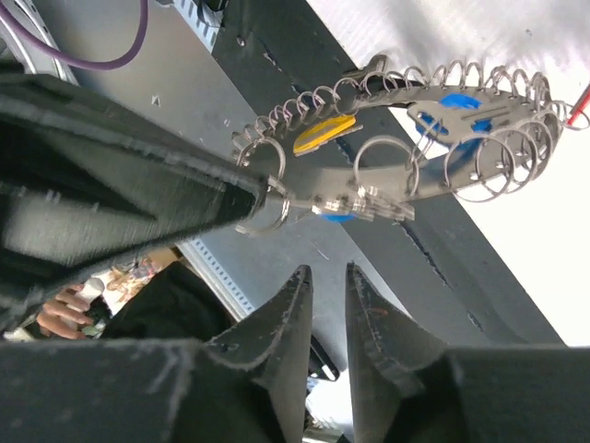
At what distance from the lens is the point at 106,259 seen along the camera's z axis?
0.145 metres

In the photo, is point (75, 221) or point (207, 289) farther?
point (207, 289)

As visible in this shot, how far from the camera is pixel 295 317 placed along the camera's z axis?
3.66 inches

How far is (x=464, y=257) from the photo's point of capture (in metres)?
0.301

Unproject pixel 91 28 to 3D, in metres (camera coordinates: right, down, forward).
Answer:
(-0.256, -0.245, 0.529)

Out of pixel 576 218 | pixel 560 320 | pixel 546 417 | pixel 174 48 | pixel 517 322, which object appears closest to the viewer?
pixel 546 417

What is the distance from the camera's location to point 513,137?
131mm

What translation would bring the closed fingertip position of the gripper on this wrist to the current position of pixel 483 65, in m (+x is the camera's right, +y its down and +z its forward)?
(0.095, -0.108, 0.069)

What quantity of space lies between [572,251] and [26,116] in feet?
0.923

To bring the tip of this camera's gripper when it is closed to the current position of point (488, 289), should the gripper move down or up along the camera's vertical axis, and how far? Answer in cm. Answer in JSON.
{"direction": "down", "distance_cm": 3.4}

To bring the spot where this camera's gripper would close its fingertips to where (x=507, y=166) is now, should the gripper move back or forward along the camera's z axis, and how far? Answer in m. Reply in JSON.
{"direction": "back", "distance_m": 0.023}

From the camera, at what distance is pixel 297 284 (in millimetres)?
117

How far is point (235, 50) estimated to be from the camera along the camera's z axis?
0.360m

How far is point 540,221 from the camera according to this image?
0.241 metres

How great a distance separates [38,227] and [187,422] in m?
0.133

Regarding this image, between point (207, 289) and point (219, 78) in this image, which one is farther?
point (207, 289)

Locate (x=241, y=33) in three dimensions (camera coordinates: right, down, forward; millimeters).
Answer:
(-44, -159, 343)

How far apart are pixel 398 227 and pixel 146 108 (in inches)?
15.22

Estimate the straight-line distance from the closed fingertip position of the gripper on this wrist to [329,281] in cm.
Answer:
31.4

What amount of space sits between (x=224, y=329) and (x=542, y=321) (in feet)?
2.376

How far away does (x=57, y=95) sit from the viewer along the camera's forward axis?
13.8 centimetres

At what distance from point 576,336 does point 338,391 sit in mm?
395

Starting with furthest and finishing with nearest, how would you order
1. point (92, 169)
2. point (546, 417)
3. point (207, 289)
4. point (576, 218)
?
point (207, 289)
point (576, 218)
point (92, 169)
point (546, 417)

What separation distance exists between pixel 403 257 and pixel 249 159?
222mm

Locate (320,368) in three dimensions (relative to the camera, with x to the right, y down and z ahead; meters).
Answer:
(0.038, 0.213, 0.572)

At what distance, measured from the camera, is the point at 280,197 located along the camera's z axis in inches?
5.56

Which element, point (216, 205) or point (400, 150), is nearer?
point (216, 205)
